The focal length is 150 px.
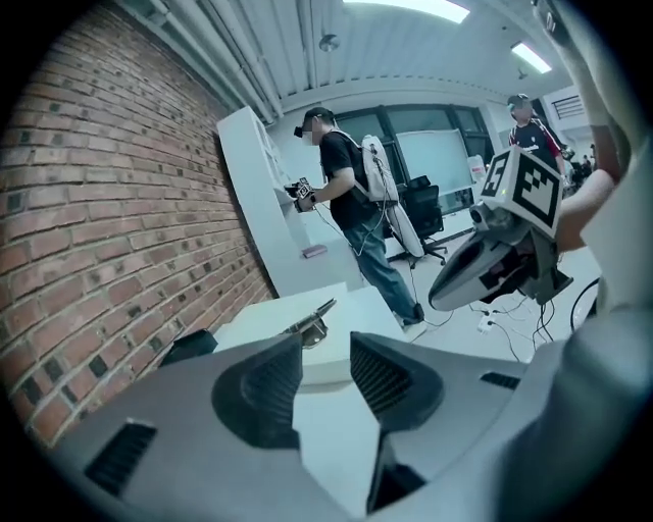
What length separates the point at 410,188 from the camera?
2.081m

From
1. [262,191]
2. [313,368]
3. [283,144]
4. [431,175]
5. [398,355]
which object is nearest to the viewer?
[398,355]

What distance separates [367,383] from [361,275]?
40.52 inches

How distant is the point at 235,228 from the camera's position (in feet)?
2.928

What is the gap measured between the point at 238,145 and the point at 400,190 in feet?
7.711

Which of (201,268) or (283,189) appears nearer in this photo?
(201,268)

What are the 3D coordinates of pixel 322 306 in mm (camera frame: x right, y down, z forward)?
(-9, 97, 312)

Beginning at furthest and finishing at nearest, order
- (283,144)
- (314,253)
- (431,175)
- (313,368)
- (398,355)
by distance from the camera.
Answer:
1. (431,175)
2. (283,144)
3. (314,253)
4. (313,368)
5. (398,355)

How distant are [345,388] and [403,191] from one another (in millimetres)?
2680

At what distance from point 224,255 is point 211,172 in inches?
21.32

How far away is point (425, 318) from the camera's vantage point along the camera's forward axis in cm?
111.5

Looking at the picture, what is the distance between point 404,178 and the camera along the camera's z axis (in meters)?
2.287

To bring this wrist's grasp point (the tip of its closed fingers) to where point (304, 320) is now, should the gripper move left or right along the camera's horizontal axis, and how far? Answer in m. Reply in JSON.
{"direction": "left", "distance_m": 0.047}

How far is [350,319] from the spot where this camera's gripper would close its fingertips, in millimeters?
167

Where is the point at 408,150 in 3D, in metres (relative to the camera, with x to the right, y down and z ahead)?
(1.398, -1.897, 2.139)

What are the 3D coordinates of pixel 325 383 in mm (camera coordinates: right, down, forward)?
(-2, 202, 211)

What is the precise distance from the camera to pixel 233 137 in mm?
768

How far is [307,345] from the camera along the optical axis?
0.766ft

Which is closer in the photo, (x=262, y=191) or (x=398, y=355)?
(x=398, y=355)

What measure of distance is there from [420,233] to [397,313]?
136.9 cm

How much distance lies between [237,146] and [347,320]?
1.188 meters

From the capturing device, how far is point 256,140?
78.7 centimetres

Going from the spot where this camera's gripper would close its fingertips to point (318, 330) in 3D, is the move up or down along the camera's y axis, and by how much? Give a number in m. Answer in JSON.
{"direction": "down", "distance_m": 0.068}

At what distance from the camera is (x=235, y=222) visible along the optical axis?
90.8 cm

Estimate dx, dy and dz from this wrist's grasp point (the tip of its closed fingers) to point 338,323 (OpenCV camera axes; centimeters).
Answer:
(1.1, 6.2, 15.5)

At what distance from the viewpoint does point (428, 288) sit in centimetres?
146.3

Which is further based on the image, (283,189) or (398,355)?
(283,189)
